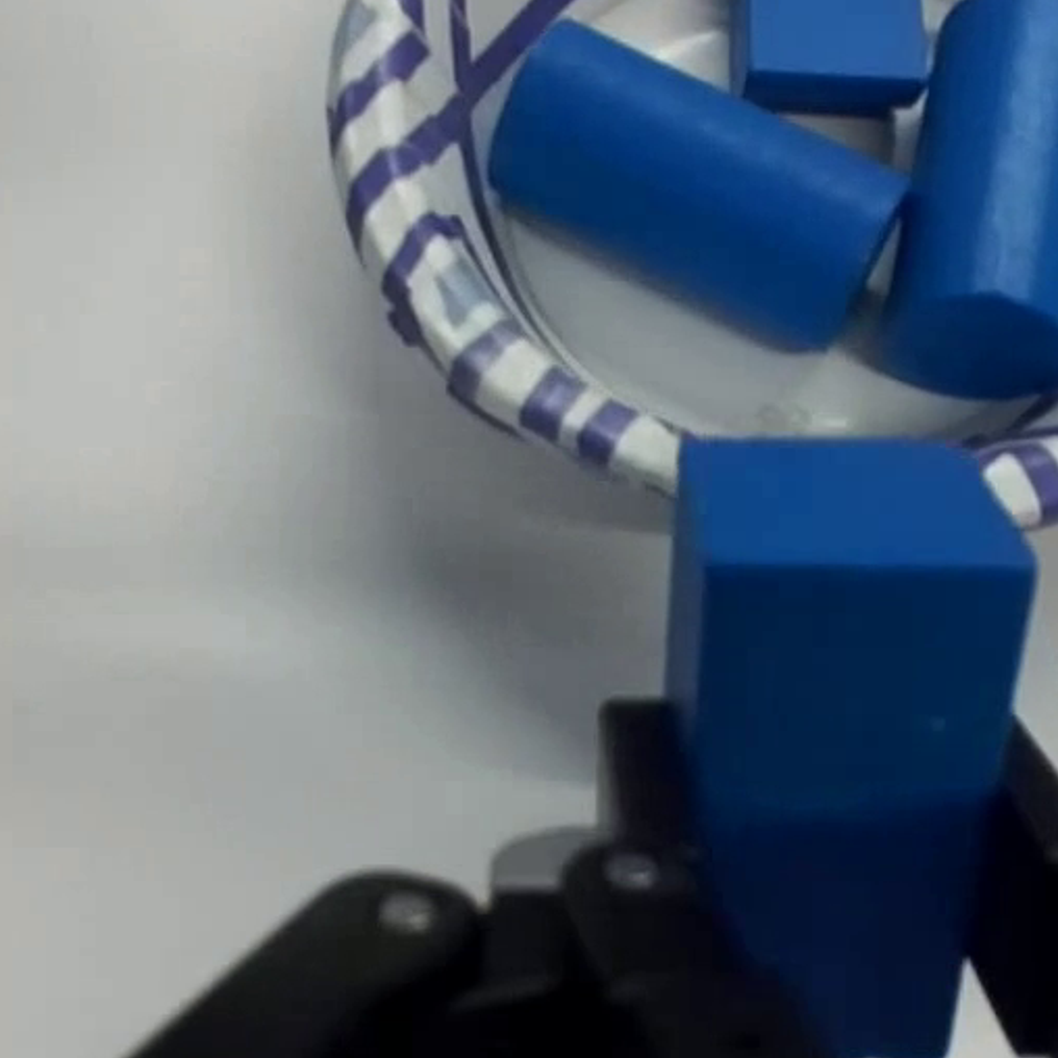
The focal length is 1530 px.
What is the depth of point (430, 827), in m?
0.229
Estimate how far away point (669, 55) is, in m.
0.274
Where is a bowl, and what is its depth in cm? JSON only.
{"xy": [646, 363], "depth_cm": 25.4}
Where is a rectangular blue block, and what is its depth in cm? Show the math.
Position in the image: (850, 550)
Edges: (681, 735), (1001, 756)
Apparent size = sqrt((1001 - 681)^2 + (756 - 735)^2) = 321 px
Real size ≈ 3.0 cm
Depth = focal length * real size / apparent size = 1530 * 3.0 / 321 = 14.3 cm
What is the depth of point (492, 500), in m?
0.247
